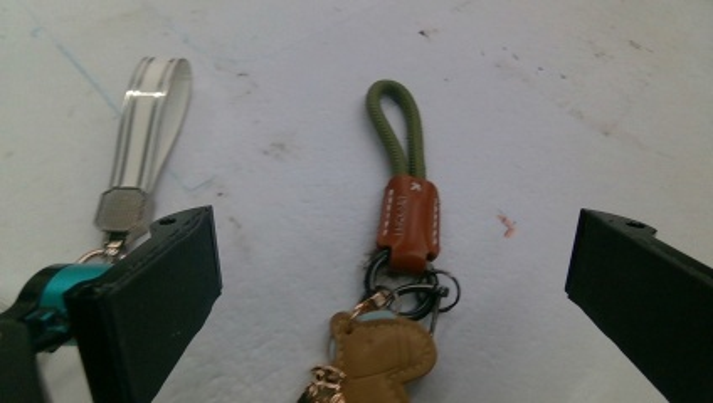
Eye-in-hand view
1. Depth to the green keychain, please.
14.2 cm
